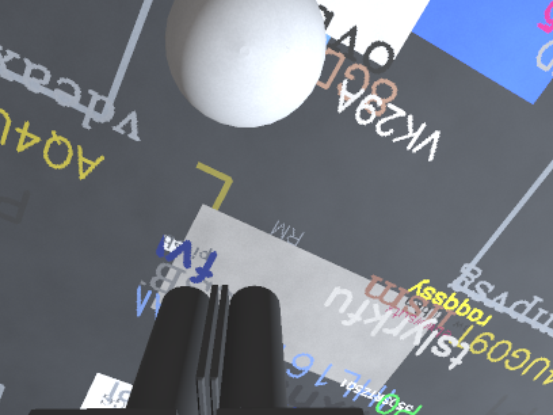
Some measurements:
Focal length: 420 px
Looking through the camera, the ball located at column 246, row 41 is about 13 centimetres away.
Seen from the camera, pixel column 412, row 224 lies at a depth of 22 centimetres.
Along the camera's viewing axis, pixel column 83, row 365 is 25 centimetres out.
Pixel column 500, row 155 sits 21 centimetres from the camera.
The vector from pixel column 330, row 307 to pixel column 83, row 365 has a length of 15 centimetres.
